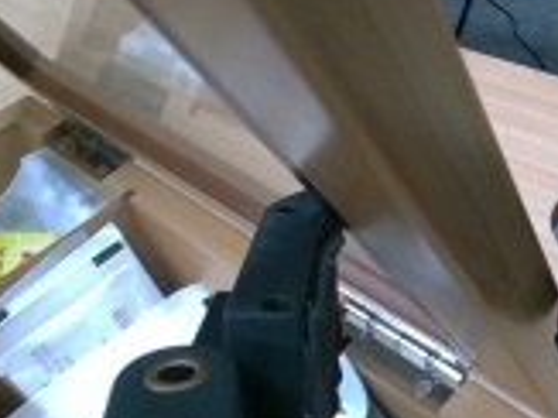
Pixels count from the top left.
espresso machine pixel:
not in this picture
